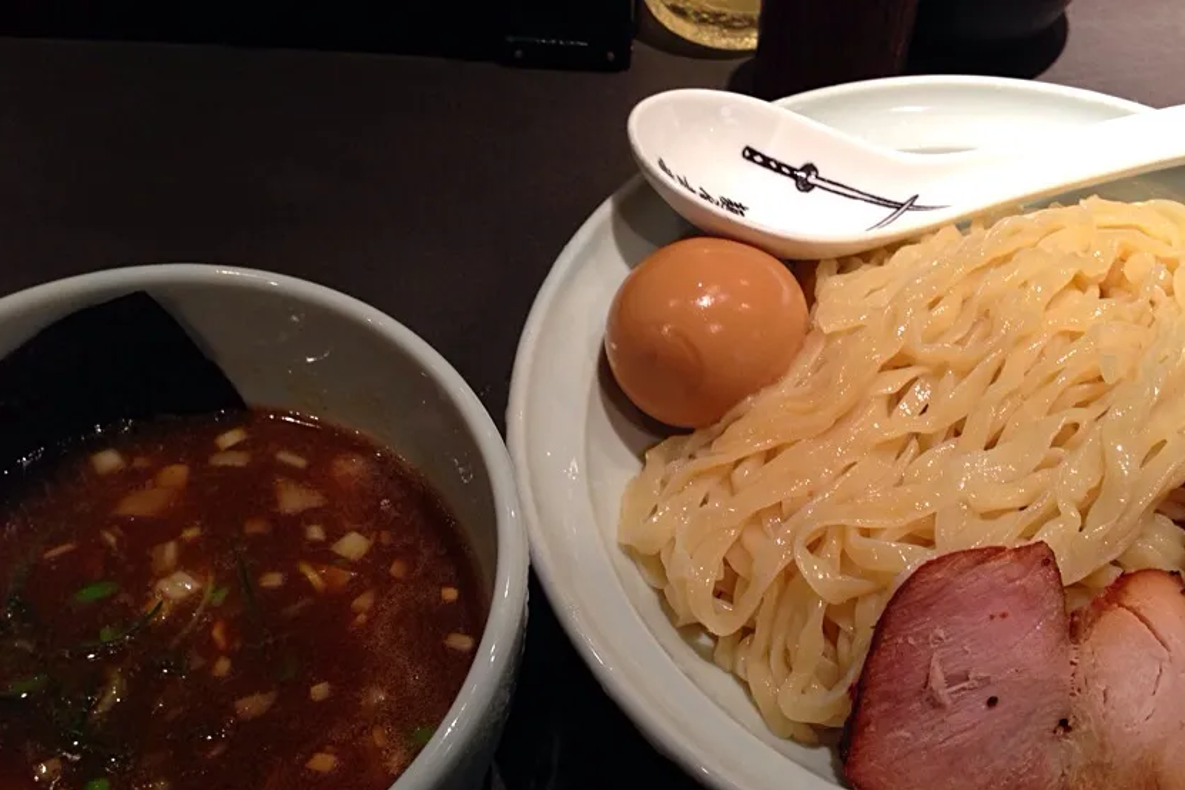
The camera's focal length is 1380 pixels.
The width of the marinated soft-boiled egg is 0.043 metres.
